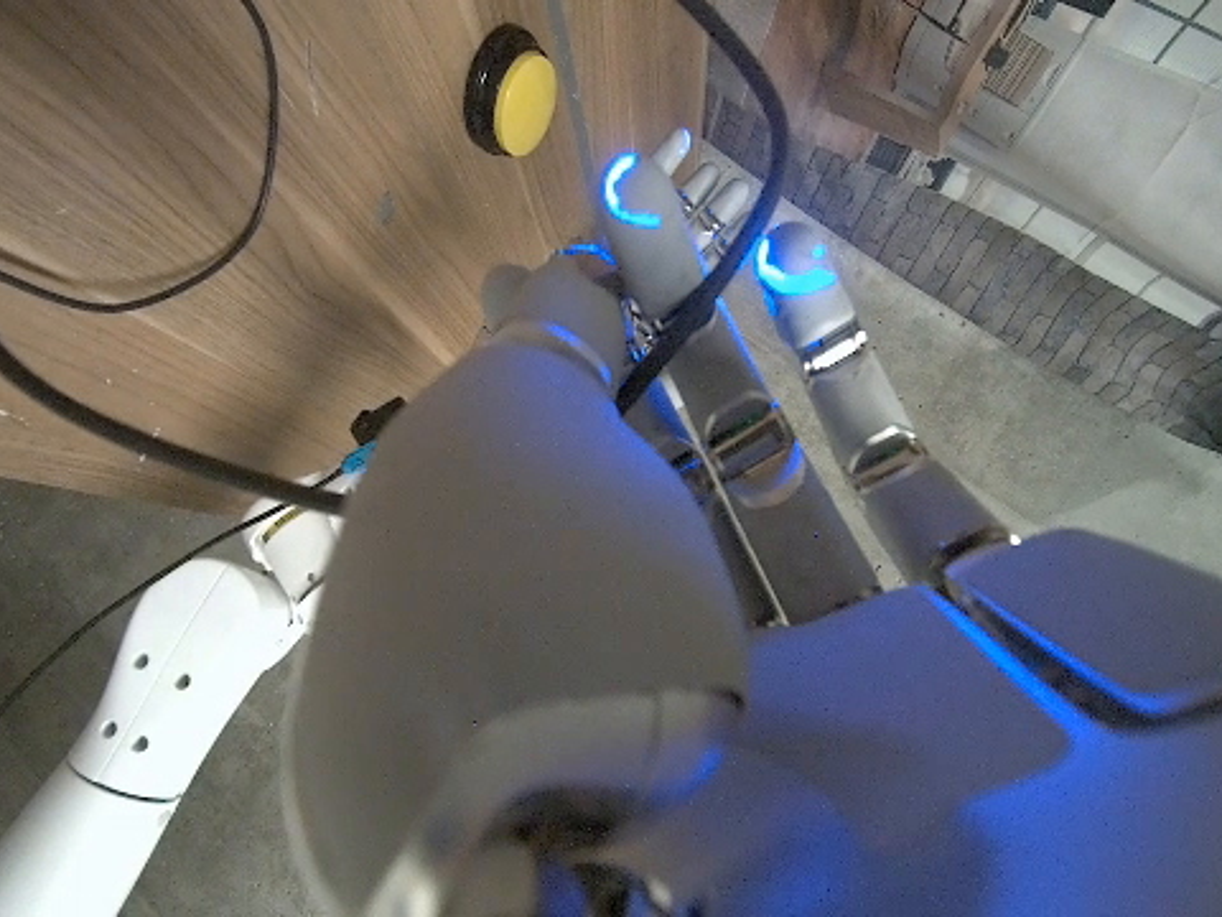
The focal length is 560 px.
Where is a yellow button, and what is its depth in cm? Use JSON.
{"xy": [518, 92], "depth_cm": 43.7}
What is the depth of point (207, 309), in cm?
35.7
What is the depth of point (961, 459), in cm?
82.2
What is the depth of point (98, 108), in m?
0.260
